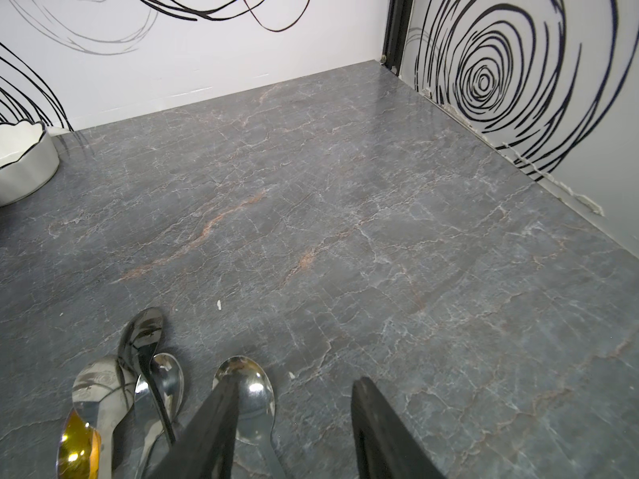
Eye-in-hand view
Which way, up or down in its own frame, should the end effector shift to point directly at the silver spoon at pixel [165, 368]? Go down.
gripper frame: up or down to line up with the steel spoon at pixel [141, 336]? Go down.
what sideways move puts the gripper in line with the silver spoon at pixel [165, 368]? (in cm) Should be 9.3 centimetres left.
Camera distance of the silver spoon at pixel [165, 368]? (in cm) 19.1 centimetres, roughly.
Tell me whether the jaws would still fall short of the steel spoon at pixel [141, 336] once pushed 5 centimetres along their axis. Yes
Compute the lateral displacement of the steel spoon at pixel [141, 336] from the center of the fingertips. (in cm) Probably 12.2 centimetres left.
